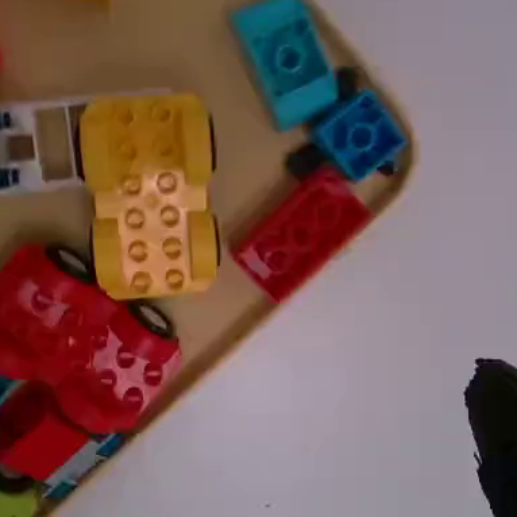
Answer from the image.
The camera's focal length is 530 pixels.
What forward advance puts the fingertips level with the red car near (76, 338)? Reply in plain English.
The approach depth from the fingertips to the red car near (76, 338) is about 5 in.
I need the distance between the fingertips and the red brick near (305, 234). Reply in plain English.
The Euclidean distance from the gripper fingertips to the red brick near (305, 234) is 7 in.
In this wrist-cam shot, is the red car near (76, 338) on the left or the right side of the fingers? Reply in plain English.
Measured against the claw, the red car near (76, 338) lies left.
